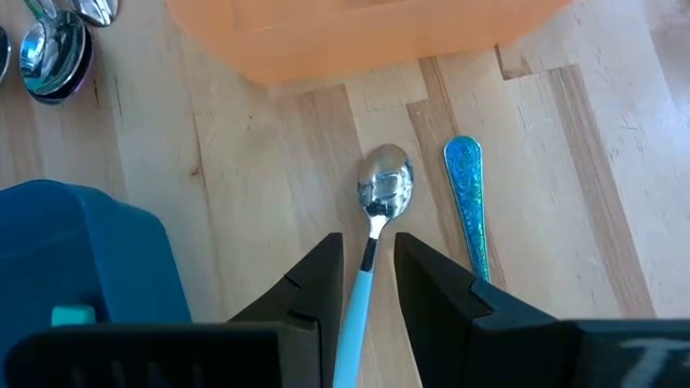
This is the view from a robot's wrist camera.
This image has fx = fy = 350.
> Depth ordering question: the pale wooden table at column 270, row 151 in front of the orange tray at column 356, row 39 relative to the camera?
no
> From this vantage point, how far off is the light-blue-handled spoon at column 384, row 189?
18.8 centimeters
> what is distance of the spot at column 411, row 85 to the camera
19.8 centimeters
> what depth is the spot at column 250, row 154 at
19.6 centimeters
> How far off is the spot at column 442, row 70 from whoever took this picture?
19.8 centimeters
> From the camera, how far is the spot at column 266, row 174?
19.5 centimeters
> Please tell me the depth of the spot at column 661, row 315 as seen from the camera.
18.5 centimeters
